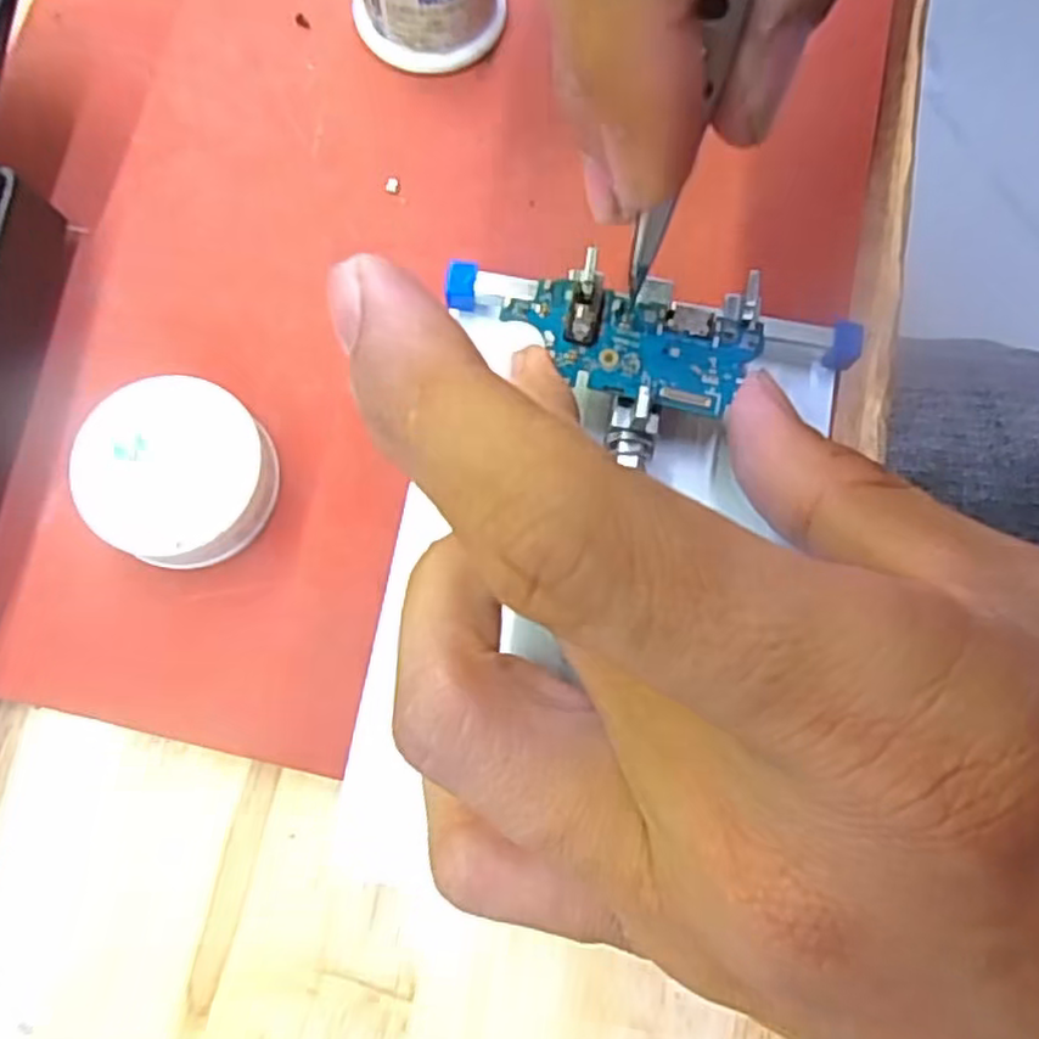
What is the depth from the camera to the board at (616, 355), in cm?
15.5
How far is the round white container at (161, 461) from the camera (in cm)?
15.9
